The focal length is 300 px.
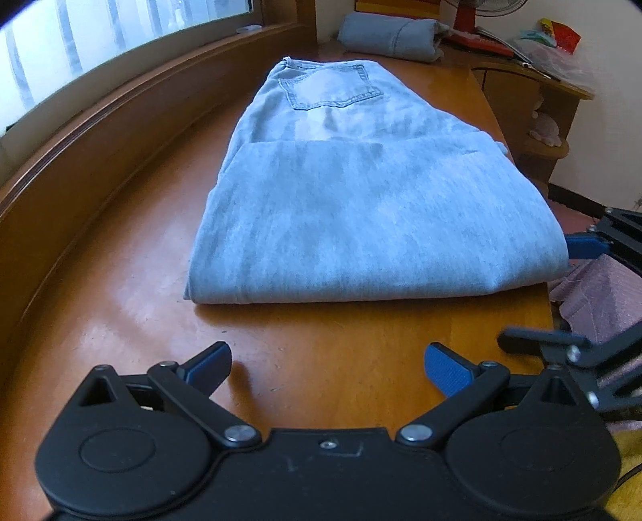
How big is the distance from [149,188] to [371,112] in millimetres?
236

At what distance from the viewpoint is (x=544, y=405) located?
0.197ft

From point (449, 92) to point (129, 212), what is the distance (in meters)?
0.46

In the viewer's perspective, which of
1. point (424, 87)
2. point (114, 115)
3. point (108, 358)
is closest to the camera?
point (108, 358)

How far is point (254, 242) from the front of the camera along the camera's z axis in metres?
0.16

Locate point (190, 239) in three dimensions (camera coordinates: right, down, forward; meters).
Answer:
(-0.100, -0.031, 0.204)

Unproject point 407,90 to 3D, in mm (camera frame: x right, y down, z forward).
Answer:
(94, -225, 293)

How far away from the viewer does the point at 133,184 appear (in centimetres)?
26.1

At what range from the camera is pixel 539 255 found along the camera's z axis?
14.1 cm

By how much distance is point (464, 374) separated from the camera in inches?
3.81

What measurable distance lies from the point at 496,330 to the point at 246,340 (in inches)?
5.41

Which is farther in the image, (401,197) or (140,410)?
(401,197)

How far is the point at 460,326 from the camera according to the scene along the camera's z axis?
152mm

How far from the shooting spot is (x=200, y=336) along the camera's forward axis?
0.517 feet

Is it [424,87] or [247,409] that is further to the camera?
[424,87]

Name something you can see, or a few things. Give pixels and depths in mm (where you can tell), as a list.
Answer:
- rolled grey garment (389, 36): 472 mm
- wooden window bench (120, 280)
- side shelf (565, 89)

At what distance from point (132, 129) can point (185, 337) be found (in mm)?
248

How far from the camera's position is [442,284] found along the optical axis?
0.15 m
